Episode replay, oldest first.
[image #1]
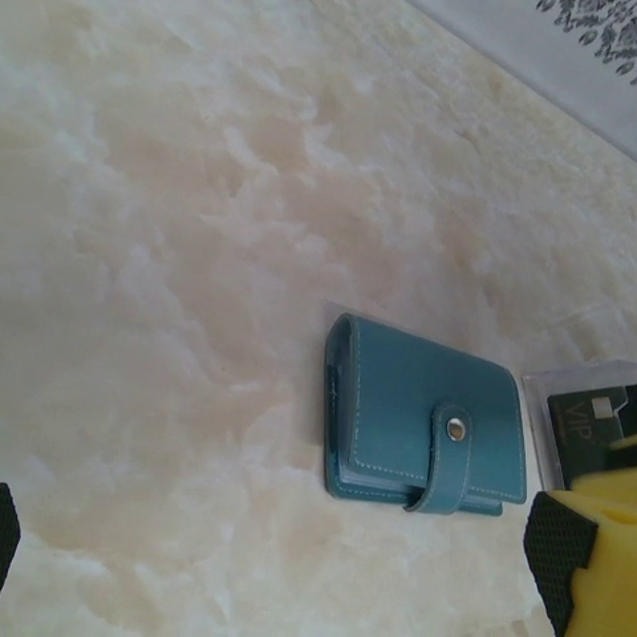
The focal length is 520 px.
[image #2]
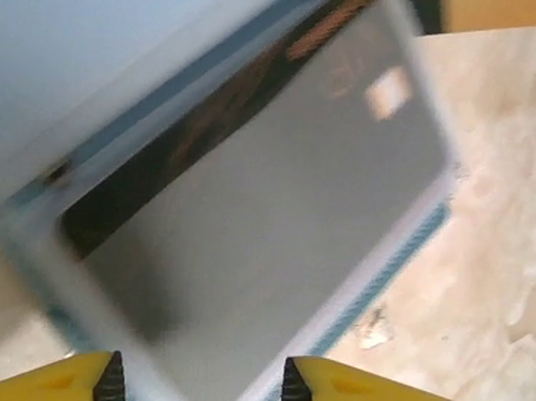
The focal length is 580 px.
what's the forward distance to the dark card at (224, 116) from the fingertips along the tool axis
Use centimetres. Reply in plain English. Around 3.3 centimeters to go.
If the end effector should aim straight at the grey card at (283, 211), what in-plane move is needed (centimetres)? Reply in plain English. 1.6 centimeters to the right and 1.2 centimeters up, then it's aligned.
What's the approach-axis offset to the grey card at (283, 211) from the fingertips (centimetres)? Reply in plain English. 3.6 centimeters forward.
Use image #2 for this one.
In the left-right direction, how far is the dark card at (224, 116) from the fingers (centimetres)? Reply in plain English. 0.4 centimeters to the right, approximately.
